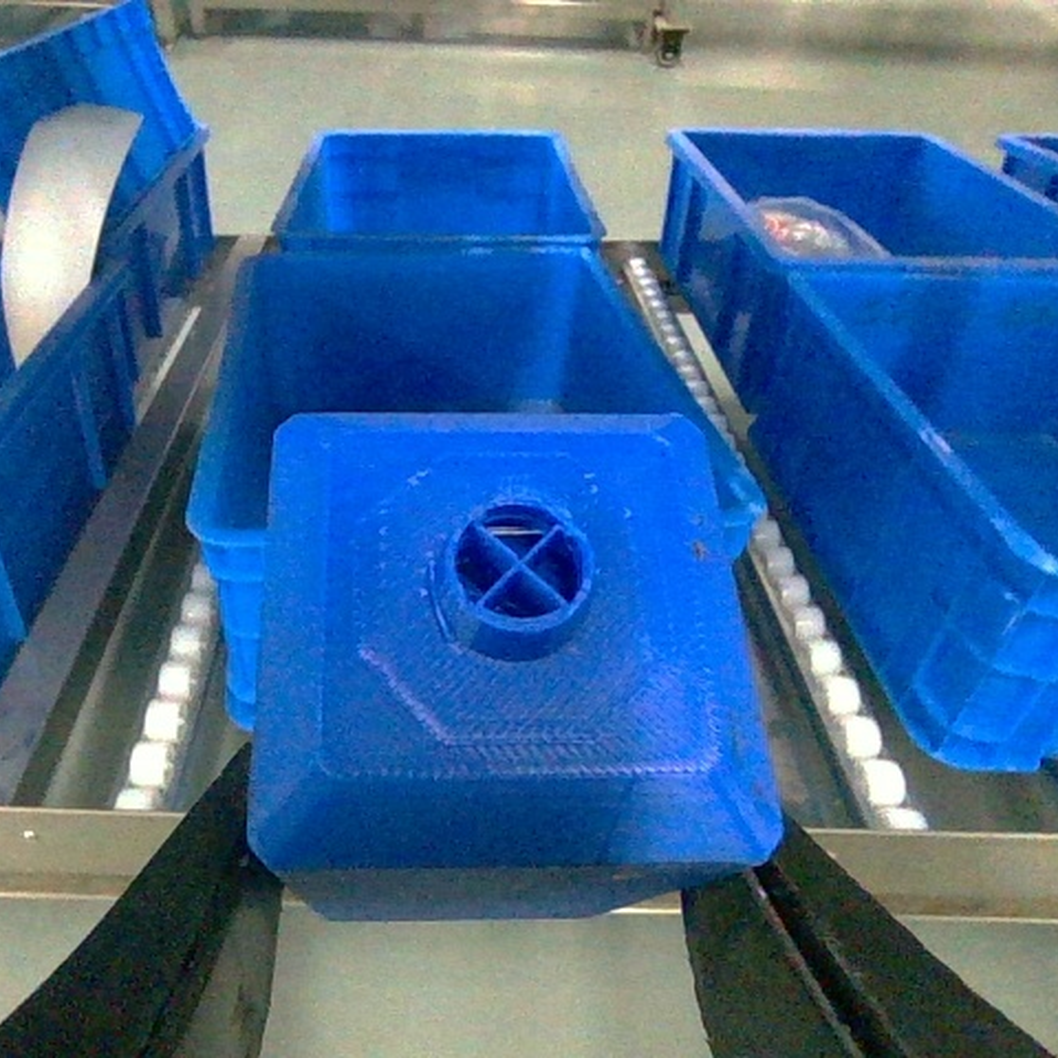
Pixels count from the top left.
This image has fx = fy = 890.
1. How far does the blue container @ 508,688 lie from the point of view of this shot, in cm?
about 7.2 centimetres
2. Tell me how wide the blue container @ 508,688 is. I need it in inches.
about 1.6 inches
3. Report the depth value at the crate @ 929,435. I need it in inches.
about 21.8 inches
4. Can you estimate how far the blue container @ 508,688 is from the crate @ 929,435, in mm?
about 580 millimetres
